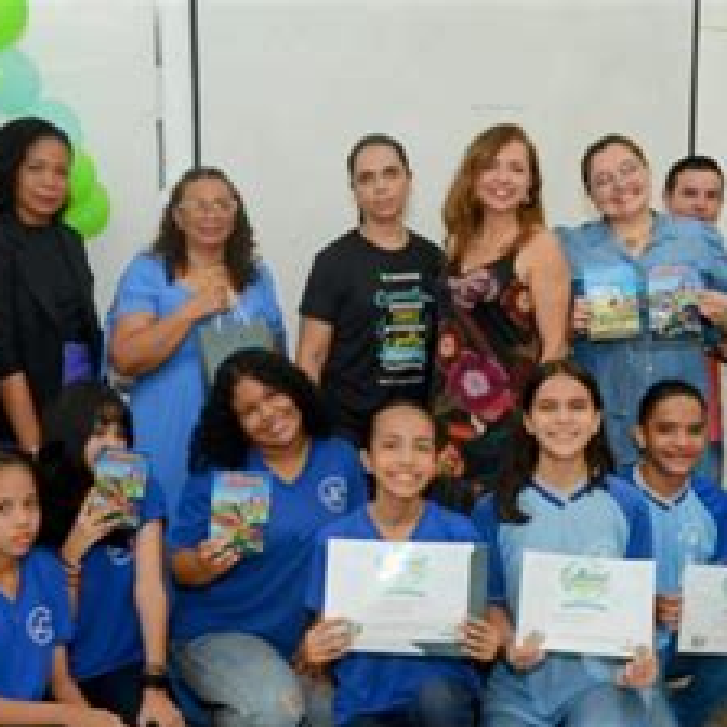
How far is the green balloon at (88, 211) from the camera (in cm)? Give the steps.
Endpoints: (98, 184), (97, 236)
Real size ≈ 15.5 cm
Size in pixels = √((98 - 97)² + (236 - 184)²) = 52 px
Focal length ≈ 1290 px
Distance = focal length × real size / size in pixels = 1290 × 15.5 / 52 = 384.5 cm
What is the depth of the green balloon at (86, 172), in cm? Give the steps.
Endpoints: (80, 148), (80, 201)
Real size ≈ 15.4 cm
Size in pixels = 201 - 148 = 53 px
Distance = focal length × real size / size in pixels = 1290 × 15.4 / 53 = 374.8 cm
